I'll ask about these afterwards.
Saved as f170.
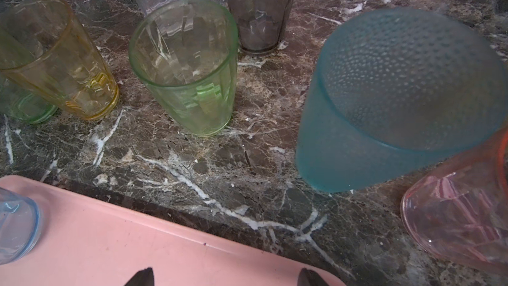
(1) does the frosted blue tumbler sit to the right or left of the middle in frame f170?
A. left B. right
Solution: B
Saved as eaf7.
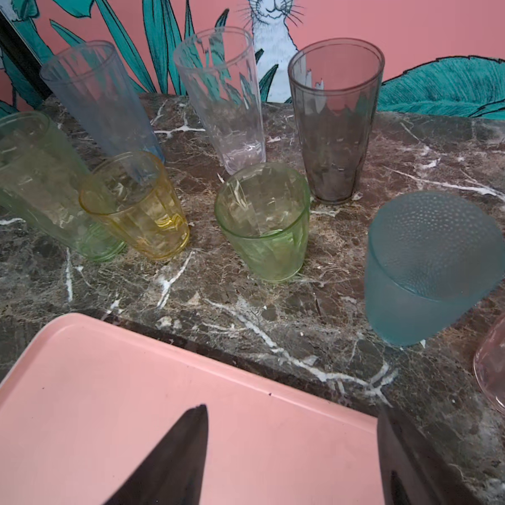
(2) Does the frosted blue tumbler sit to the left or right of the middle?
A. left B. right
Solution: A
